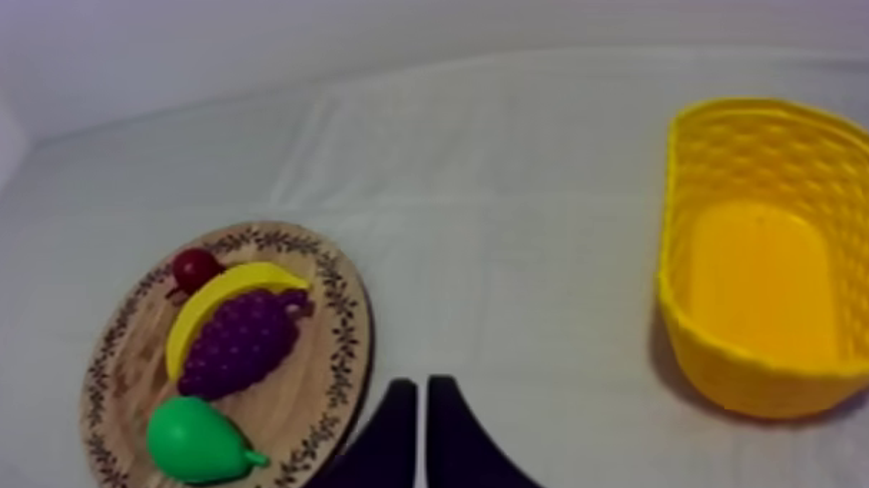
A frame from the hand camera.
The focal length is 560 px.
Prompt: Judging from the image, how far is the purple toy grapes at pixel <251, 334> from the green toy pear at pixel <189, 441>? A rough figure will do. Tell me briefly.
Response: Roughly 0.09 m.

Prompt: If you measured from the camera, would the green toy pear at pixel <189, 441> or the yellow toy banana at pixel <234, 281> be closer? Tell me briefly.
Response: Looks like the green toy pear.

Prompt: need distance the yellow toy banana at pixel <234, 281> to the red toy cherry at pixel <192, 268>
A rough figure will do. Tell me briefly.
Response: approx 0.05 m

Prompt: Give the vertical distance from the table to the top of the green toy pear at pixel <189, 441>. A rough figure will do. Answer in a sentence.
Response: It reaches 0.06 m.

